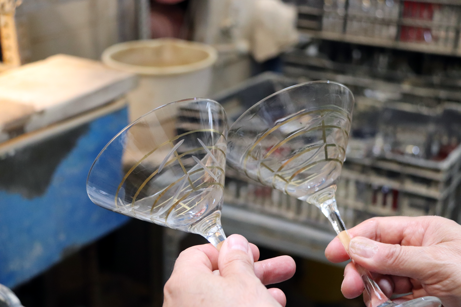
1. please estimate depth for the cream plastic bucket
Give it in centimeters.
169 centimetres
